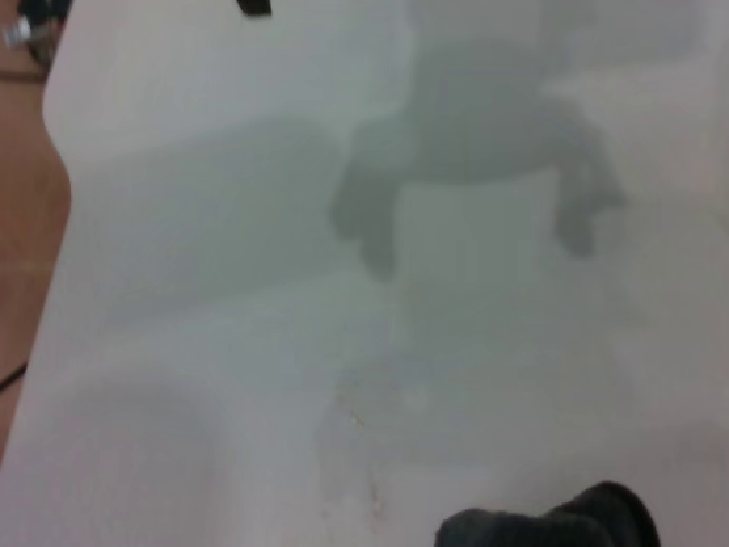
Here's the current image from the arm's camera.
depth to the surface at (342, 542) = 25.5 centimeters
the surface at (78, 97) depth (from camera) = 35.0 centimeters
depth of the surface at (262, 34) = 36.4 centimeters
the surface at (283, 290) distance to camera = 29.9 centimeters
